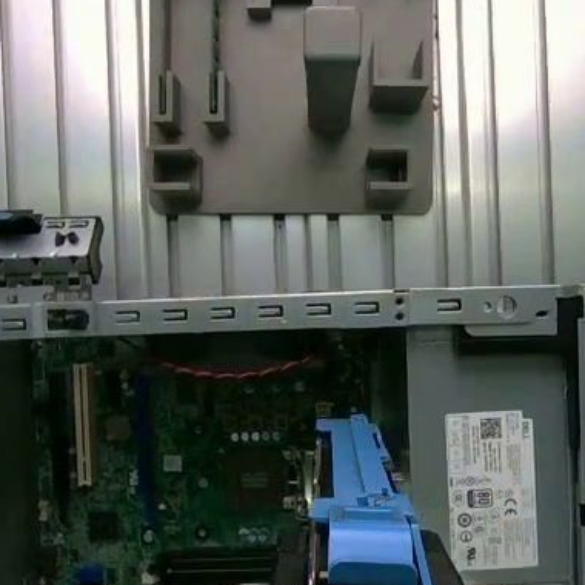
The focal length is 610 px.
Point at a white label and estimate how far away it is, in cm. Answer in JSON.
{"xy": [496, 482], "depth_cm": 29.6}
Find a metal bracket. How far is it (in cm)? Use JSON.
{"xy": [11, 251], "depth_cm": 31.9}
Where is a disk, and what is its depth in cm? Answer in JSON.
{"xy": [357, 521], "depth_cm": 13.5}
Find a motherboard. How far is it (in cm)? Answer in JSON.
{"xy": [220, 468], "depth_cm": 43.9}
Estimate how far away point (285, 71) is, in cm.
44.4
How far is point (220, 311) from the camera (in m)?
0.280
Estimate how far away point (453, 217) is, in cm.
45.4
